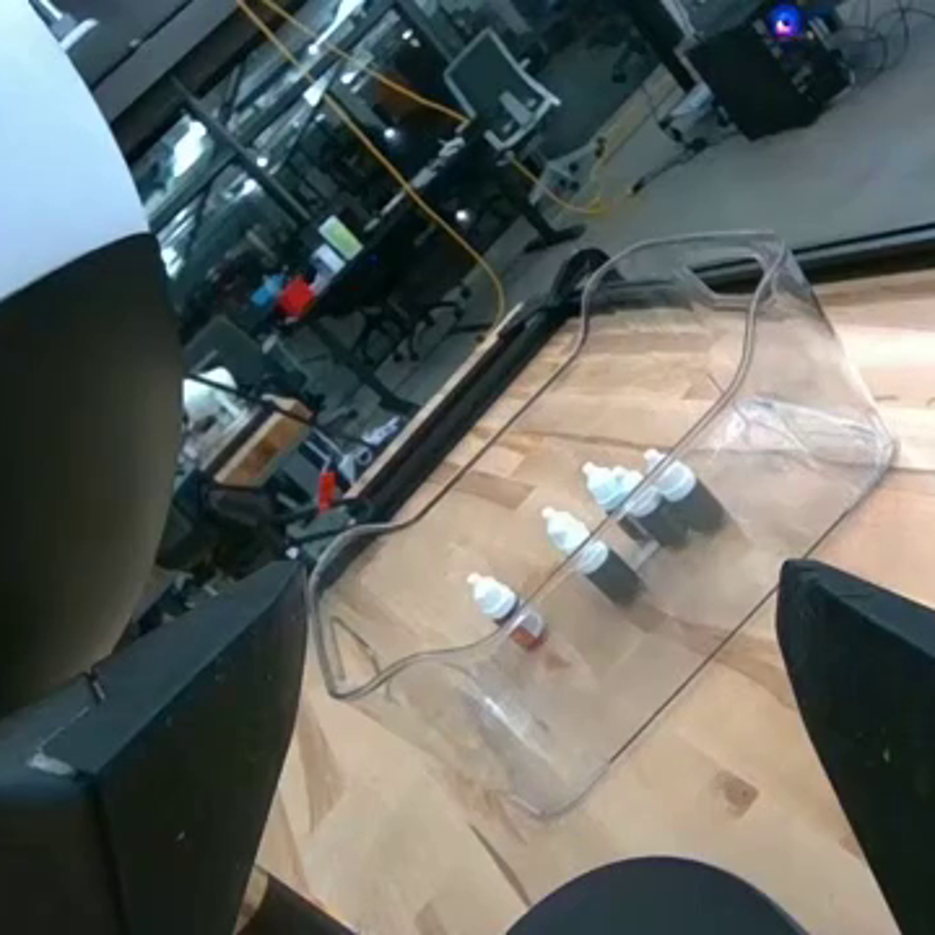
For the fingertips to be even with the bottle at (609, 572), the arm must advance 10.8 in.
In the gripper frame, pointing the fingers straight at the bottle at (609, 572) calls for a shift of 2.0 in right and 5.5 in down.
